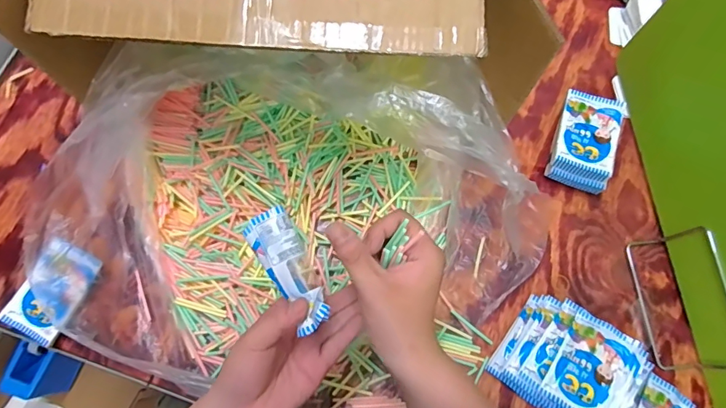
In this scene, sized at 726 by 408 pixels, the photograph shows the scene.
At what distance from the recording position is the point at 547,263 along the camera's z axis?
55.1 centimetres

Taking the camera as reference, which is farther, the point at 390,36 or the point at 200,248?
the point at 200,248

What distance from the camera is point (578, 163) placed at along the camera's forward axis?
535mm

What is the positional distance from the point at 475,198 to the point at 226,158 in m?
0.308

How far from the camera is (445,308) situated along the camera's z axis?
0.528 metres

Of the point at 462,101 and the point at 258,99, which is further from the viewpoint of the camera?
the point at 258,99

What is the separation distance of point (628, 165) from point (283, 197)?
1.454ft

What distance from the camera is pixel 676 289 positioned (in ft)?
1.760

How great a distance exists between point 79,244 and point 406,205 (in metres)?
0.397

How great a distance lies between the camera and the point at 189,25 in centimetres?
37.4

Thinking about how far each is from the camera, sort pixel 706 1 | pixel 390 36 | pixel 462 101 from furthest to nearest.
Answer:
pixel 706 1 → pixel 462 101 → pixel 390 36

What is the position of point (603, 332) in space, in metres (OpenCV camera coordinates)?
(0.257, 0.137, 0.487)

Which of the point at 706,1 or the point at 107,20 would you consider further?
the point at 706,1

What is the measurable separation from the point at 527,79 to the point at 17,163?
24.76 inches

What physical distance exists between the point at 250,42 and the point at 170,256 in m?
0.284

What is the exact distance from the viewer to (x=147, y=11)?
0.374m

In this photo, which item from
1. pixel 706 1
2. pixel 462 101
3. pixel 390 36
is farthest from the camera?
pixel 706 1

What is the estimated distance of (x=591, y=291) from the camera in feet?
1.764

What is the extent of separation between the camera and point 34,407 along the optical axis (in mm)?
859

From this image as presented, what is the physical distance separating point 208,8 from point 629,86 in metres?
0.530

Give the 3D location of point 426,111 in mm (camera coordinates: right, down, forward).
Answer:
(56, -82, 401)

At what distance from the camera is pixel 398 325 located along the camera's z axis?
33.5cm

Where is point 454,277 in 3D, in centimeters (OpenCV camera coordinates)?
(11.0, 8.7, 54.2)
